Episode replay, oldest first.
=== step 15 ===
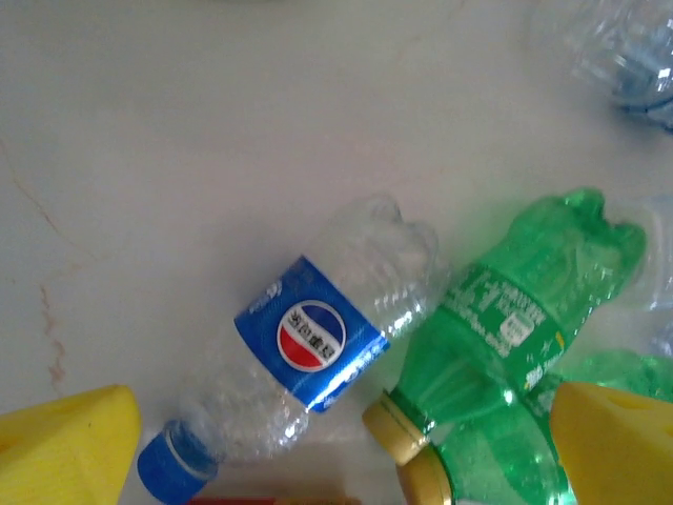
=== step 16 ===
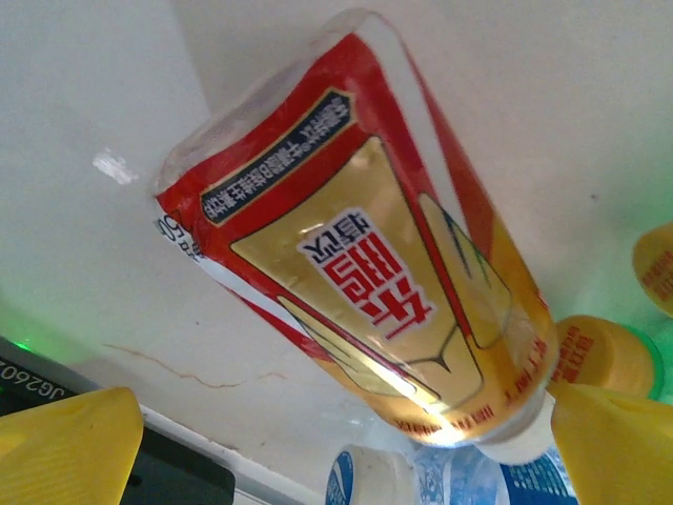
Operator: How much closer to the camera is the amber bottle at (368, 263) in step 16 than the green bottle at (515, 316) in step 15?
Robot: 105 millimetres.
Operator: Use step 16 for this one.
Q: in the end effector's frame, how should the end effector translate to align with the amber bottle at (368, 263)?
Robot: Right: 4 millimetres, up: 37 millimetres.
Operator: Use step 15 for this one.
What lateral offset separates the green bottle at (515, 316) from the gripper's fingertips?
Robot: Right: 77 millimetres.
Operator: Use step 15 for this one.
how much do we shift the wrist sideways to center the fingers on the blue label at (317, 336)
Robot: Left: 10 millimetres.
